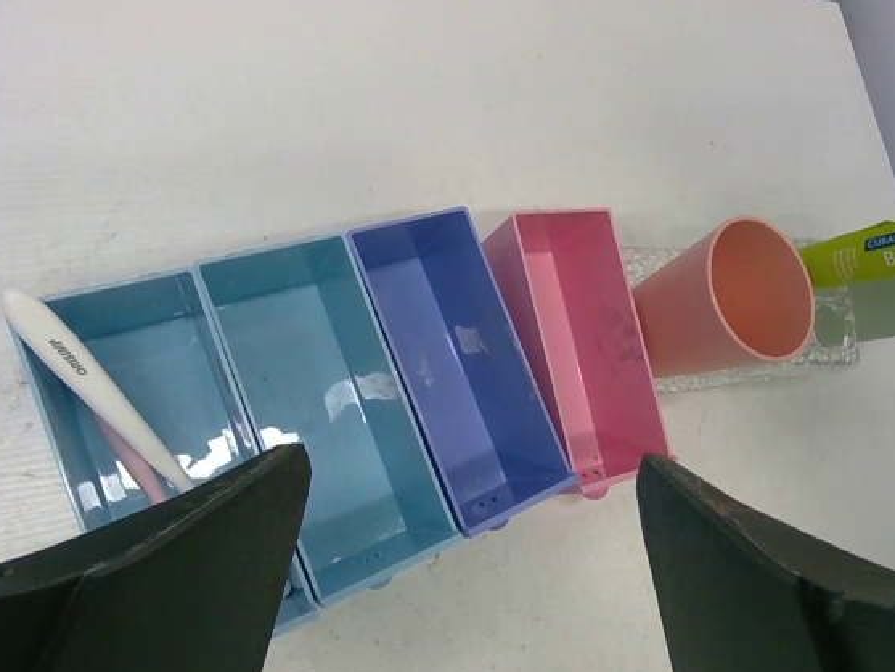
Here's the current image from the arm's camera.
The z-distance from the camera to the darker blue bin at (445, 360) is 40.8 cm.
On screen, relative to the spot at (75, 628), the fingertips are higher.
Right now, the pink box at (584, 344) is 30.6 cm from the gripper tips.
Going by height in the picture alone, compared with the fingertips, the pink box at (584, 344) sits higher.
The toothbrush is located 20.2 cm from the end effector's fingertips.
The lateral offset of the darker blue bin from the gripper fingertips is 2.7 cm left.
